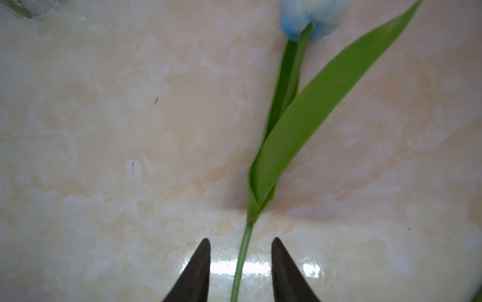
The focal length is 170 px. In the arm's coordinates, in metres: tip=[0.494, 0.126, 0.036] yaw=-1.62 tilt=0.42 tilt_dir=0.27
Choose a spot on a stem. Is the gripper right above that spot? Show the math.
Stem: at (248, 230)
Going straight down, the gripper lands at: (242, 227)
Offset right in the image ≈ 0.004 m
Offset up in the image ≈ -0.001 m
Image right, in the arm's axes = (cos(yaw), sin(yaw)) = (cos(-1.62), sin(-1.62)) = (-0.049, -0.999)
Image up, in the arm's axes = (-sin(yaw), cos(yaw)) = (0.999, -0.049)
Move = offset right × image right + offset up × image up = 0.004 × (-0.049, -0.999) + (-0.001) × (0.999, -0.049) = (-0.001, -0.004) m
Target = tip + move = (0.494, 0.126) + (-0.001, -0.004) = (0.493, 0.122) m
Distance to move = √((-0.001)² + (-0.004)²) = 0.004 m
Lined up (within 0.02 m)? 0.004 < 0.02, so yes
